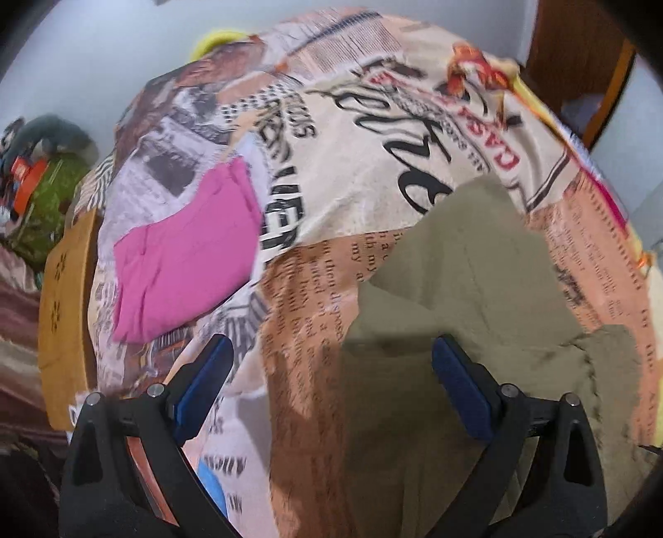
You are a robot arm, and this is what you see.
depth to the point at (319,393): 0.149 meters
the point at (223,66) distance from the point at (324,127): 0.366 meters
lens-to-point at (391,88) distance: 0.249 meters
